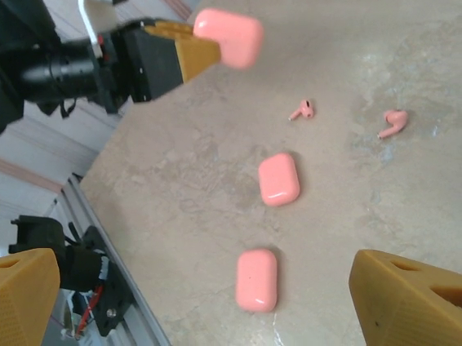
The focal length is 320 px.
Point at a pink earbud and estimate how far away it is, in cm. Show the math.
Pixel: (397, 117)
Edges: (390, 135), (397, 110)
Apparent size = √((397 − 390)² + (135 − 110)²) = 26 px
True size ≈ 2.5 cm
Depth = focal length × true size ÷ apparent size = 320 × 2.5 ÷ 26 = 30.8 cm
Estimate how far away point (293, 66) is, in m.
0.442
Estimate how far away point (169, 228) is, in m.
0.463
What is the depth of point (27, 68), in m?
0.296
